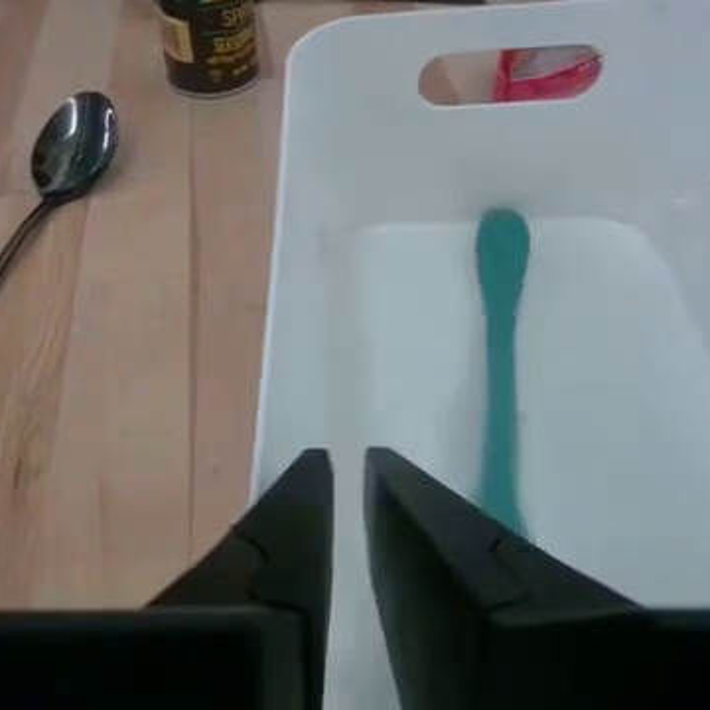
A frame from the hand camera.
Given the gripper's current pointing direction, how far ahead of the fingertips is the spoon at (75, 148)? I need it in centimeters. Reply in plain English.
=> Projected onto the approach axis, the distance from the fingertips to the spoon at (75, 148) comes to 19.2 cm.
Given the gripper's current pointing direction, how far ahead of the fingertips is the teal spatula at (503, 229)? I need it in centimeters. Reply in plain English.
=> Projected onto the approach axis, the distance from the fingertips to the teal spatula at (503, 229) comes to 15.5 cm.
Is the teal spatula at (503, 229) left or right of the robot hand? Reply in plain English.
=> Relative to the end effector, the teal spatula at (503, 229) falls on the right.
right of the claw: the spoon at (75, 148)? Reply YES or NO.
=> NO
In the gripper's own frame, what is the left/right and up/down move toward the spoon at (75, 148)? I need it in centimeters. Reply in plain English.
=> To line the gripper up with the spoon at (75, 148) in its own frame, it should move 10.6 cm to the left and 4.8 cm up.
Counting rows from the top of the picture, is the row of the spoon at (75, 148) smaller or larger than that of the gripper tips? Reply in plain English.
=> The row number is smaller for the spoon at (75, 148).
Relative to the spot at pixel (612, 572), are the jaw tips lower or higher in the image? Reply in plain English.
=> The jaw tips are higher in the image.
